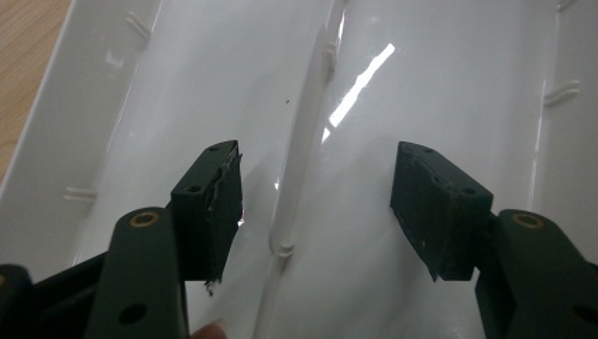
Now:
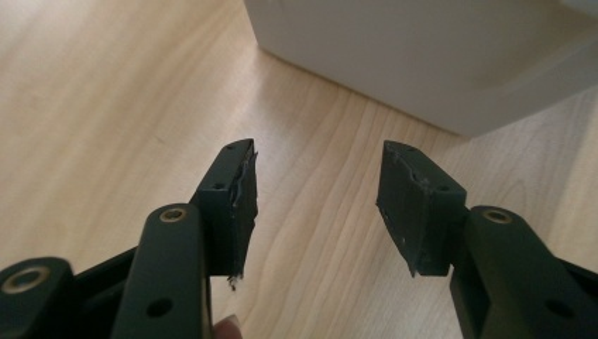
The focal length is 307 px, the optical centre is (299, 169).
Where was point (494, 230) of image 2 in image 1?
on the gripper
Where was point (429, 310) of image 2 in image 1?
out of view
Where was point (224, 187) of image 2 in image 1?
on the gripper
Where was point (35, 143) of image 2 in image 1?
out of view
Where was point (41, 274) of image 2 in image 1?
on the gripper
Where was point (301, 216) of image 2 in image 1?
[462, 98]
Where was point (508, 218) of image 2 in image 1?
on the gripper
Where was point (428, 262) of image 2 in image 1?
on the gripper
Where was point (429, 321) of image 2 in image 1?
out of view
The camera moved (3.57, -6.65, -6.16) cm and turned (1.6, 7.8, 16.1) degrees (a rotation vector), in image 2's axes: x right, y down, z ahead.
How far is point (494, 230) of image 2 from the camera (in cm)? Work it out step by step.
Match in image 1: it moves with the camera, so can't triangulate
Depth by eye ≈ 6.6 cm
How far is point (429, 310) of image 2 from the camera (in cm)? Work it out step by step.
Match in image 1: out of view, so can't triangulate
Depth by eye ≈ 17.6 cm
